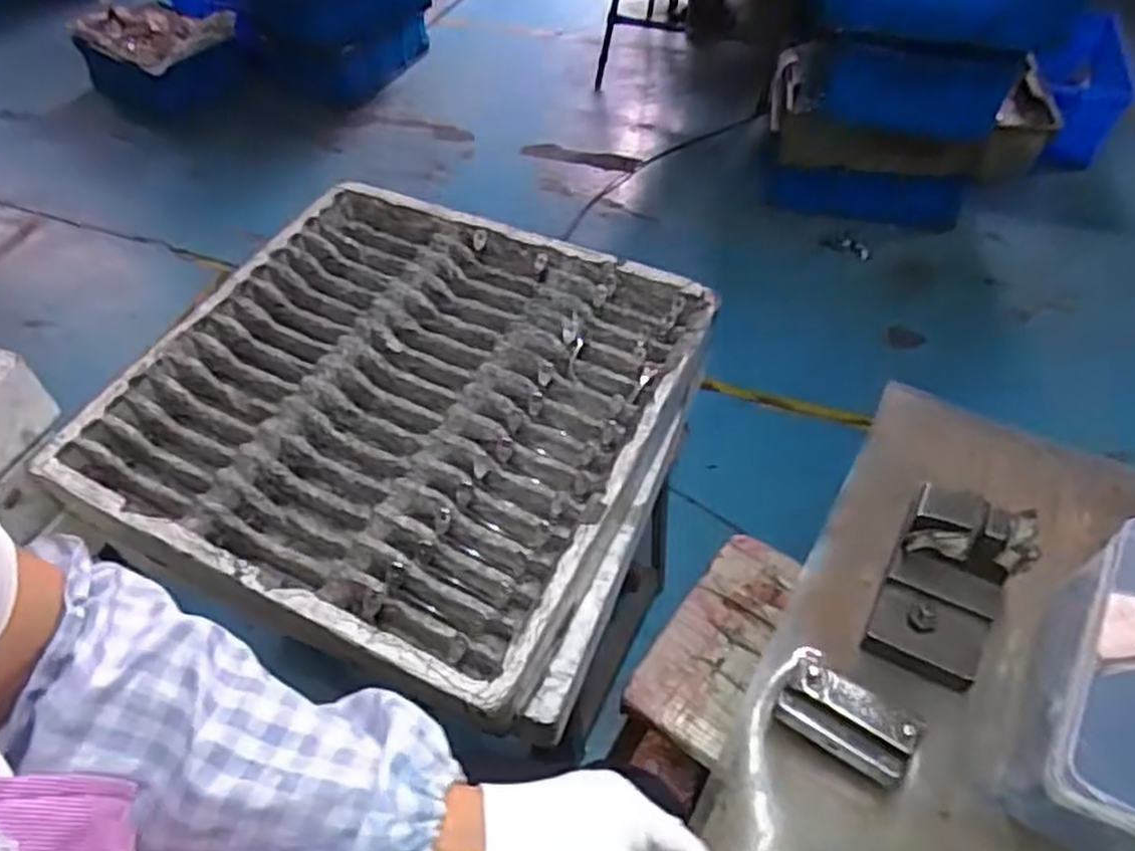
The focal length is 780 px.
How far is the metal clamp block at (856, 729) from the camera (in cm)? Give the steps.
Edges: (786, 681), (911, 761)
True span ~ 8.4 cm
Span in the image = sqrt((911 - 786)**2 + (761 - 681)**2) = 148 px
Depth = focal length * true span / span in the image = 780 * 8.4 / 148 = 44.3 cm
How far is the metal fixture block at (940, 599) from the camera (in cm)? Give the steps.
Edges: (988, 502), (913, 672)
True span ~ 11.4 cm
Span in the image = sqrt((988 - 913)**2 + (672 - 502)**2) = 186 px
Depth = focal length * true span / span in the image = 780 * 11.4 / 186 = 47.8 cm
